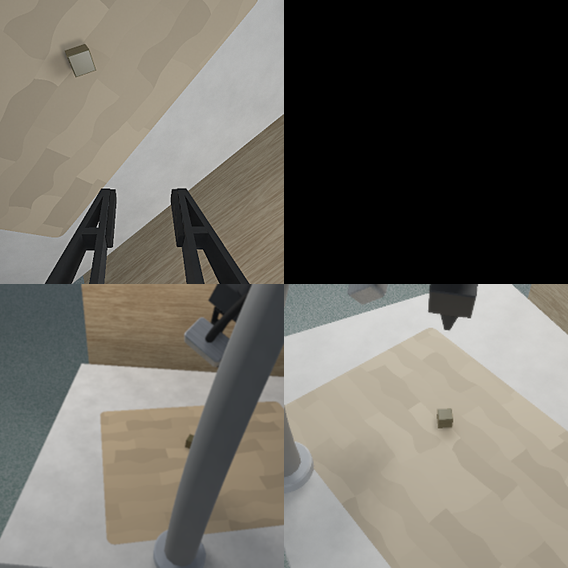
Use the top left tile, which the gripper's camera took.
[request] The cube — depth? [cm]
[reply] 27.4
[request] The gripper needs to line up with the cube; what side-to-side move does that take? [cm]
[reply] 6.7 left
